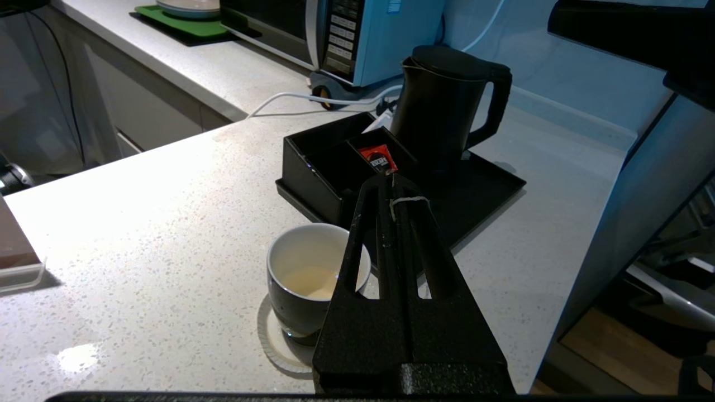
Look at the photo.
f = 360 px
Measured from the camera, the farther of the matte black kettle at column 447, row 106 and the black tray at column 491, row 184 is the black tray.
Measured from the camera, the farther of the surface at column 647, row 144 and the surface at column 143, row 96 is the surface at column 143, row 96.
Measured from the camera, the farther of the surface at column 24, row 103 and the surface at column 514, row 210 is the surface at column 24, row 103.
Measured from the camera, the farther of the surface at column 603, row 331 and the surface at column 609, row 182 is the surface at column 603, row 331.
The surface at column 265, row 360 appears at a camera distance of 0.345 m.
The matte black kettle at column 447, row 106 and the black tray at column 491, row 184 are 0.186 m apart.
